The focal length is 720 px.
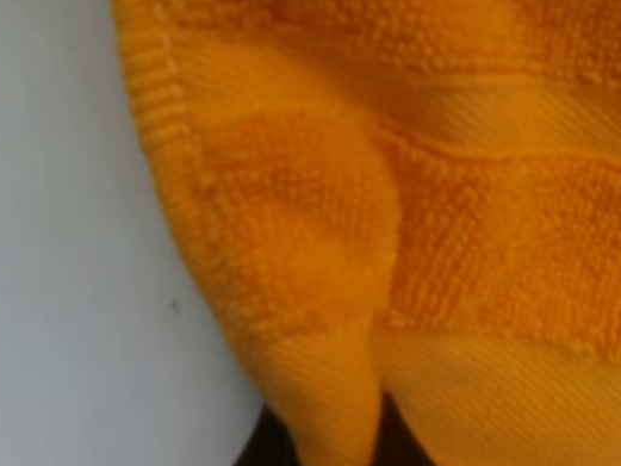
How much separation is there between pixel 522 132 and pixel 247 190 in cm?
3.6

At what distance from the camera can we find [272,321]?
0.088 m

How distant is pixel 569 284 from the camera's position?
101 mm

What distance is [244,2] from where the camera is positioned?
0.280ft

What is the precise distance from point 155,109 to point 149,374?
0.153 feet

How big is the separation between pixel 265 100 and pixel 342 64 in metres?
0.010

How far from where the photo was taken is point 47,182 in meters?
0.102

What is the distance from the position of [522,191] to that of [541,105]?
0.011 m

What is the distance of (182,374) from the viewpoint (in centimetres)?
11.4

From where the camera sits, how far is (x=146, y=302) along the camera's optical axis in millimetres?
110

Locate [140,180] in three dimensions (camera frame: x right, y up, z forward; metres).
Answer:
(-0.024, 0.007, 0.102)

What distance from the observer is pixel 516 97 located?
9.1cm

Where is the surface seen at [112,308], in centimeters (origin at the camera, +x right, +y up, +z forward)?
(-3.0, -1.1, 11.0)

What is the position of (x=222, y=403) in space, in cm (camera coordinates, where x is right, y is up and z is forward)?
(-1.4, -2.7, 11.6)

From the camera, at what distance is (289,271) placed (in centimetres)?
8.9

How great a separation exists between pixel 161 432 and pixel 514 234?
0.211ft

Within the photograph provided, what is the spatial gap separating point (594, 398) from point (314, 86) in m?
0.059

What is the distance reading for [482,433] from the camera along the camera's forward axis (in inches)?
4.22
